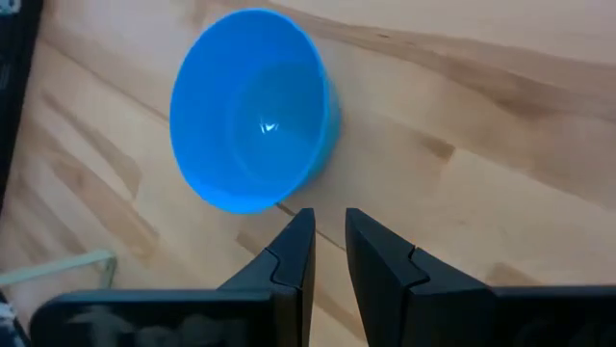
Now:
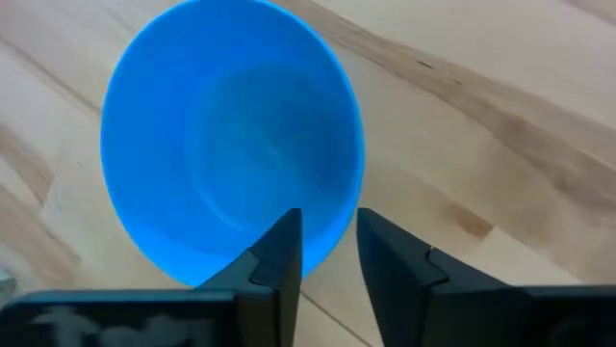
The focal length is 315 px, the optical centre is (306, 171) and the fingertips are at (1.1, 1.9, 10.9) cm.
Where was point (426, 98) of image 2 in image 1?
[388, 60]
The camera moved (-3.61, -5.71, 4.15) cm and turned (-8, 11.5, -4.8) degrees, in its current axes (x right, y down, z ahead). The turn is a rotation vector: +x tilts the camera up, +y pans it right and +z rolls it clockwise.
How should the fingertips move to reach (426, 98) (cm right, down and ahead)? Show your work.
Match in image 1: (388, 60)
Lens distortion: small
With the camera's turn undone = (388, 60) rotated by (8, -11.5, 4.8) degrees = (337, 18)
Shift in x = 337 - 426 = -89 px
Pixels from centre = 337 - 306 = 31 px
Depth = (focal length * move right - pixels from centre * move ahead) / shift = (315 * (-3.61) - 31 * 4.15) / (-89) = (-1137.15 - 128.65) / (-89) = -1265.8 / (-89) = 14.2 cm
Right of the camera = (x - centre x) * depth / focal length = (426 - 306) * 14.2 / 315 = 5.4 cm
Down from the camera = (y - centre y) * depth / focal length = (98 - 171) * 14.2 / 315 = -3.3 cm
Offset = (right, down, depth) - fingertips = (5.4, -3.3, 14.2) - (1.1, 1.9, 10.9) = (4.3, -5.2, 3.3) cm
If I closed now, would that point be between the fingertips? no
